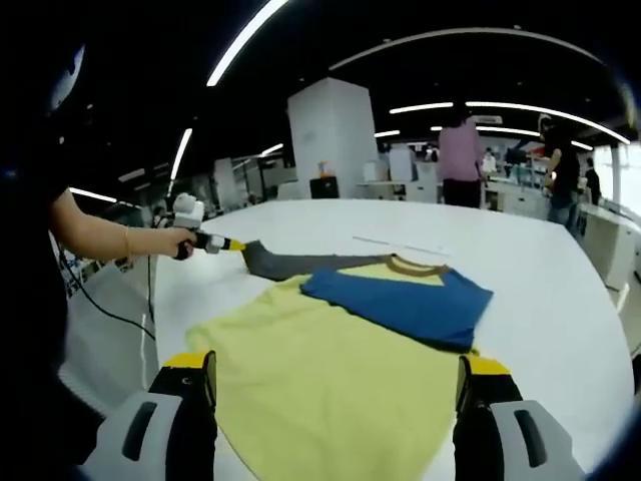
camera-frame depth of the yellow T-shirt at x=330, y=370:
217 mm
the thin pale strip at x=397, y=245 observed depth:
539 mm
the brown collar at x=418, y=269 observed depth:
395 mm
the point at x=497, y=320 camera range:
229 mm
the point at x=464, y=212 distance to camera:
776 mm
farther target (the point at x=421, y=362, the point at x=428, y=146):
The point at x=428, y=146
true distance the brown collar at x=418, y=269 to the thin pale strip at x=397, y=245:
155 mm
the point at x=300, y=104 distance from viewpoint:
2808 mm
